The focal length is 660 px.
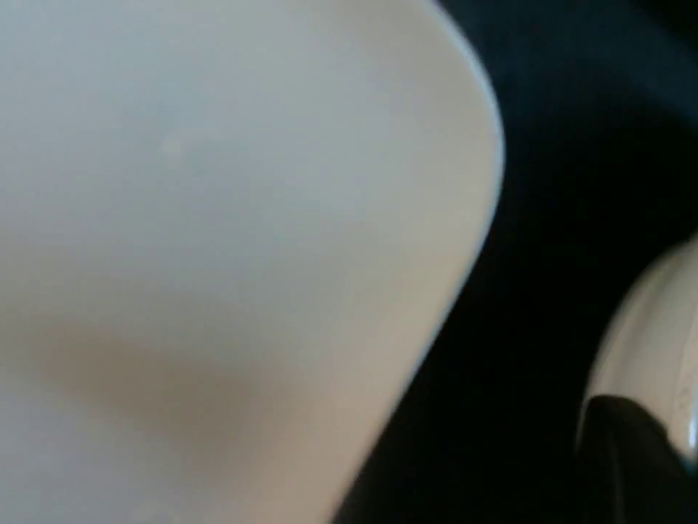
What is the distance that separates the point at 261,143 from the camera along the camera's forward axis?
13.8 cm

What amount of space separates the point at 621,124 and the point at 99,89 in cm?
11.7

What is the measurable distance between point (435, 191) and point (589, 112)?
4.3cm

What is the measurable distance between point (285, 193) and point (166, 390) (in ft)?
0.164

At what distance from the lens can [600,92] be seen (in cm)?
15.5

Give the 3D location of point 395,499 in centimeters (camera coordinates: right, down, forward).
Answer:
(1.2, 5.9, 16.4)

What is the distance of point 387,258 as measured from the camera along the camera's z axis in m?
0.151

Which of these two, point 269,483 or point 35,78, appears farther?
point 269,483

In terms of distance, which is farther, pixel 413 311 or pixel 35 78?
pixel 413 311

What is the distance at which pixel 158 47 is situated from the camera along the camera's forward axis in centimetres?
13.0

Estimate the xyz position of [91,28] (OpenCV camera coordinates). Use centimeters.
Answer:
(-4.7, -4.3, 12.6)

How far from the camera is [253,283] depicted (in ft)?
0.478

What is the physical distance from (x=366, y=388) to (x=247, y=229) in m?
0.047

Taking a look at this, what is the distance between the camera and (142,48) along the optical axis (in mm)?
129

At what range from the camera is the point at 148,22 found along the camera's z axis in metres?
0.128

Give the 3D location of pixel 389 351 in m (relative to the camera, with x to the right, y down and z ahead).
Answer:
(0.010, 0.021, 0.156)

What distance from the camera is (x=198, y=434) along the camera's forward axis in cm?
15.0

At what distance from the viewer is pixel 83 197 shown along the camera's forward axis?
0.441 ft

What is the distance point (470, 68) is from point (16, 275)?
10.4cm
